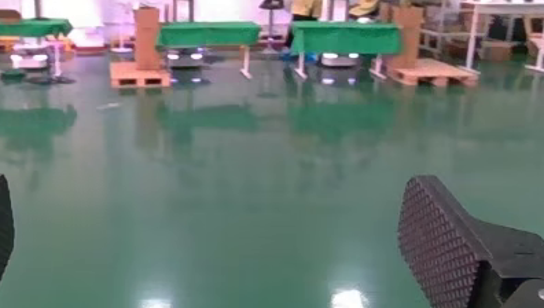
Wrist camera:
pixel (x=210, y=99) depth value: 5.2 m
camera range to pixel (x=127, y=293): 2.4 m
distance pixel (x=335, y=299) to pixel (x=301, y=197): 1.0 m
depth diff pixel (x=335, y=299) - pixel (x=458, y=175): -1.4 m
